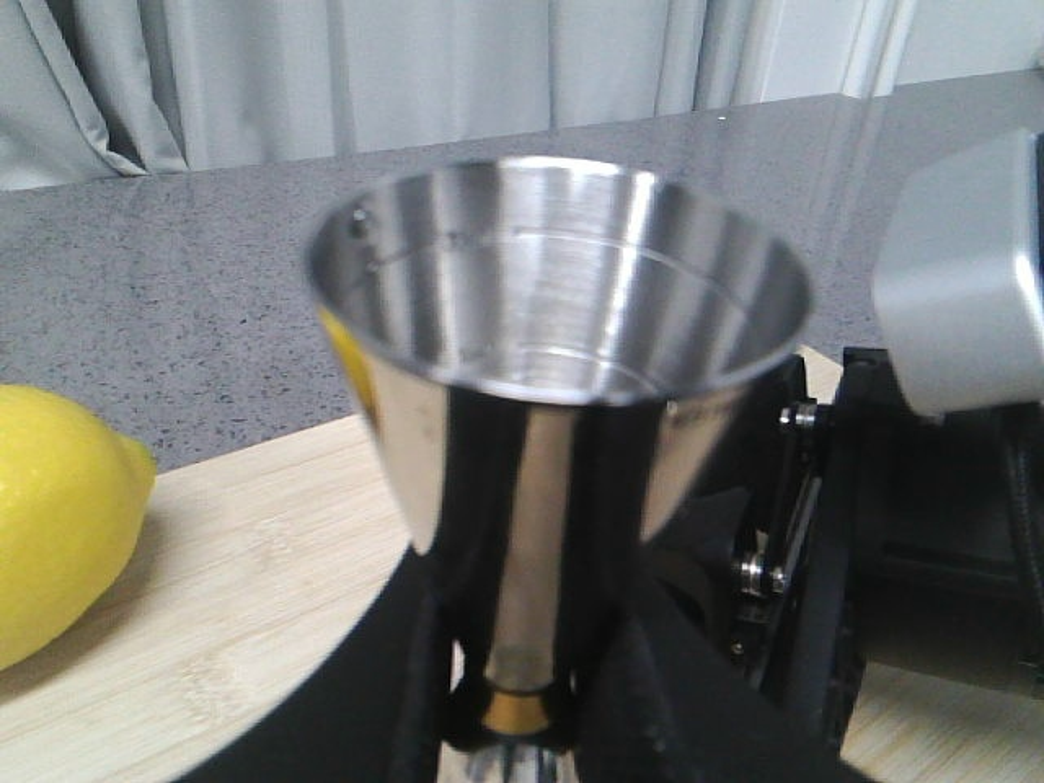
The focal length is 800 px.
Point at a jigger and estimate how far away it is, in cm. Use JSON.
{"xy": [552, 327], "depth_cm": 10.1}
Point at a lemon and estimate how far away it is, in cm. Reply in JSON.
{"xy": [77, 480], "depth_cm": 19.0}
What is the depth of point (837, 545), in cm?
15.5
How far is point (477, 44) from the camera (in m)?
0.610
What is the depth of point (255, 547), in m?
0.244
